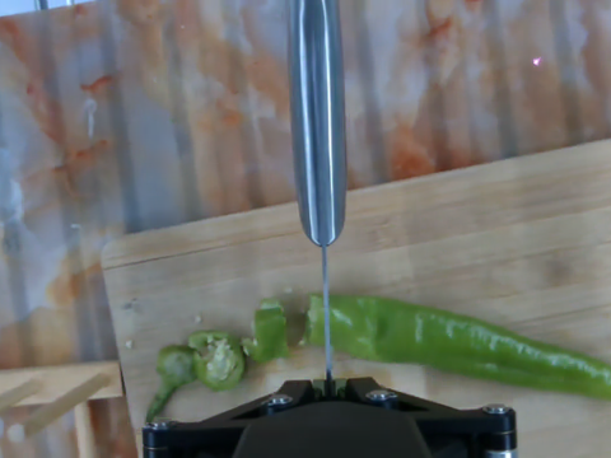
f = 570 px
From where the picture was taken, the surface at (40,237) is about 381 mm away.
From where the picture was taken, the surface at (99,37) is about 378 mm away.
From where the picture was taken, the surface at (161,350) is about 347 mm away.
